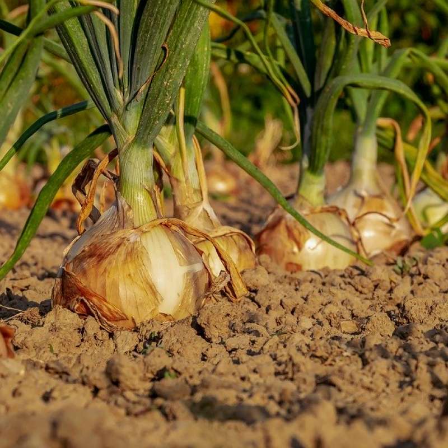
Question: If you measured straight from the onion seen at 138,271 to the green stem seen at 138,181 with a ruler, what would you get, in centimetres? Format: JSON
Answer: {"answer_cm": 5.7}

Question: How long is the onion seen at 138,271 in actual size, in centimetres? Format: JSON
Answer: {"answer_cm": 10.0}

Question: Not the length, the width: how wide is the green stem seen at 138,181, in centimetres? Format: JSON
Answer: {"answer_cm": 2.0}

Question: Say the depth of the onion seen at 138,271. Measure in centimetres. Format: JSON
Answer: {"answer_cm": 67.9}

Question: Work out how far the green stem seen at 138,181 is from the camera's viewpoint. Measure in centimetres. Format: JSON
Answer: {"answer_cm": 70.5}

